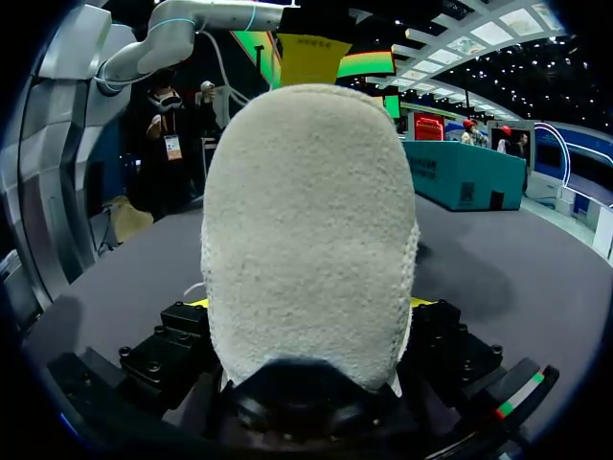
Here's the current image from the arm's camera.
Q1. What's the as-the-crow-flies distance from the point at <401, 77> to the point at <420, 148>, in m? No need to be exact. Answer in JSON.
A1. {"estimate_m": 8.13}

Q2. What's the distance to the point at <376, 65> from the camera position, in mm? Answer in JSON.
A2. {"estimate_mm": 5268}

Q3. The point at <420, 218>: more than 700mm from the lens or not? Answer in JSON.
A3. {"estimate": false}

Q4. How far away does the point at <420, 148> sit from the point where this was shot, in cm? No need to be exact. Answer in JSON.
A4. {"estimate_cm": 44}

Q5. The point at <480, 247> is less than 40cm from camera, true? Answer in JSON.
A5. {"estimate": true}

